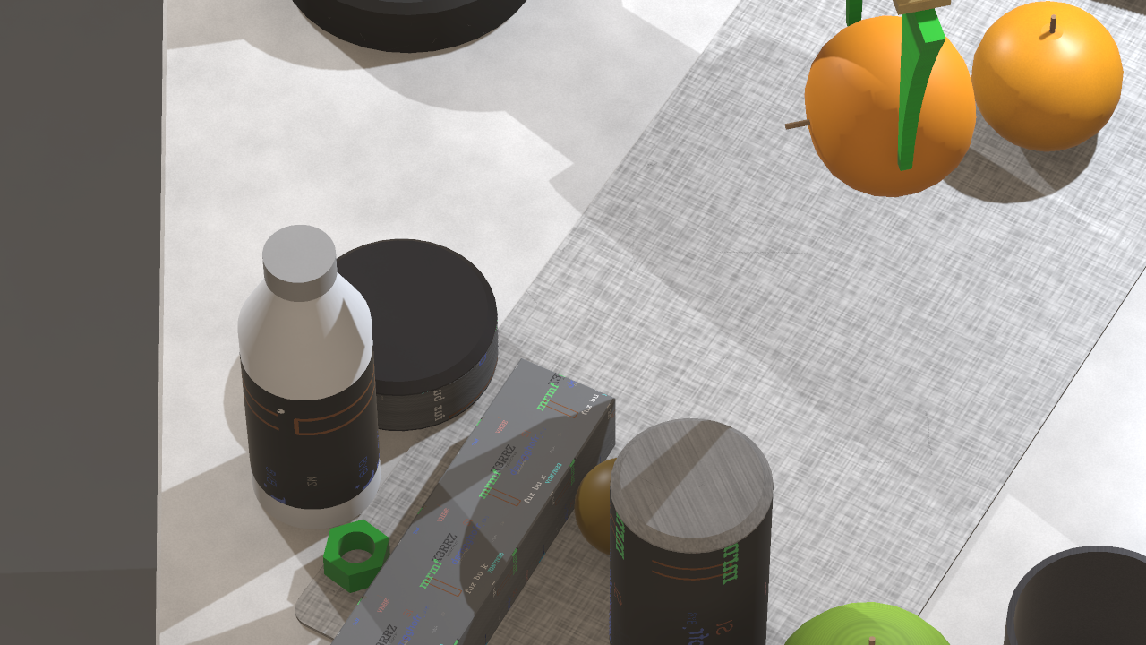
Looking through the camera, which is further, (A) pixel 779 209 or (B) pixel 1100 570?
(A) pixel 779 209

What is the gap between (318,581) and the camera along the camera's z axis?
85.26 inches

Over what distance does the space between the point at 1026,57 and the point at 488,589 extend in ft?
1.176

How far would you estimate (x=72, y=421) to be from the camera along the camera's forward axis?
10.830ft

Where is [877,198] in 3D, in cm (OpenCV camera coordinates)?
(13.7, -5.6, 228.9)

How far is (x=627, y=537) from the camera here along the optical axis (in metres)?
2.046

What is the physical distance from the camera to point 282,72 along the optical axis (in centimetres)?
233.7

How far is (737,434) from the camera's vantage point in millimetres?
2061

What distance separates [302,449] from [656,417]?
0.172 m

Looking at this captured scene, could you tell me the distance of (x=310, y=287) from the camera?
6.780 feet

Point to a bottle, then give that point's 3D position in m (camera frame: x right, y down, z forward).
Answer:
(309,385), at (-0.109, 0.026, 2.098)

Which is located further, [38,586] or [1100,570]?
[38,586]

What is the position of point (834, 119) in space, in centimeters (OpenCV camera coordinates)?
(10.7, -8.3, 207.2)

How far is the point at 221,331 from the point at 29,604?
100.2 cm

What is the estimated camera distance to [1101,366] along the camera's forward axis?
2.234m

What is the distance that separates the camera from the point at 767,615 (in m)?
2.154

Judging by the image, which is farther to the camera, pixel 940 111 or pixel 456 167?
pixel 456 167

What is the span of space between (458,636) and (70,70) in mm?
1436
